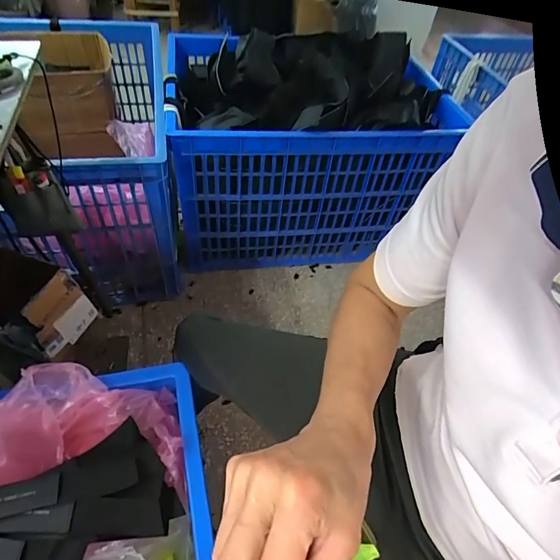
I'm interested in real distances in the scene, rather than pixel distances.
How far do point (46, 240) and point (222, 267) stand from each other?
528 mm

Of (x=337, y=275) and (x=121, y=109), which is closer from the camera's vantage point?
(x=337, y=275)

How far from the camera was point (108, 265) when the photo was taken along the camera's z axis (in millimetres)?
1060

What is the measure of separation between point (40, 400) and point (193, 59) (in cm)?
131.2

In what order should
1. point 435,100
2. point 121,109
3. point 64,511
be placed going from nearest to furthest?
point 64,511 < point 435,100 < point 121,109

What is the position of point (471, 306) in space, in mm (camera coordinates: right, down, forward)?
(133, 18, 276)

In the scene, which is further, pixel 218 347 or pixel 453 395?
pixel 218 347

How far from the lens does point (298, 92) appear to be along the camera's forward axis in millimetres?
1148

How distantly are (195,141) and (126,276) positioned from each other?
0.434 m

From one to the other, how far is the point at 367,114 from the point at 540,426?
1.039 metres

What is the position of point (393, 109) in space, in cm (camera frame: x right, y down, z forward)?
(32.0, -48.2, 113.0)

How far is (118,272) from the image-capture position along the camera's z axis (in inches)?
43.33

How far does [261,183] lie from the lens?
1.088 metres

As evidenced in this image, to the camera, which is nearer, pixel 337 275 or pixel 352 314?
pixel 352 314

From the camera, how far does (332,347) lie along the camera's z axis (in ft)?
1.171

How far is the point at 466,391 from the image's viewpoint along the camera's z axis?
29.4 cm

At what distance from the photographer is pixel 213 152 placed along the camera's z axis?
967 millimetres

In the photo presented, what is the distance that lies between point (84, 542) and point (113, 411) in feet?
0.508

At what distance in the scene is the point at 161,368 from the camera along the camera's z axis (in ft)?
2.043

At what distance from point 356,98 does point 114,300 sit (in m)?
0.916

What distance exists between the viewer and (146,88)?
150.7 centimetres

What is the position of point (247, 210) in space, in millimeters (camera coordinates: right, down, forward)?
(-95, -201, 1148)

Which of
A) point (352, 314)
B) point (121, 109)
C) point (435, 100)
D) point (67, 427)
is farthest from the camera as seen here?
point (121, 109)
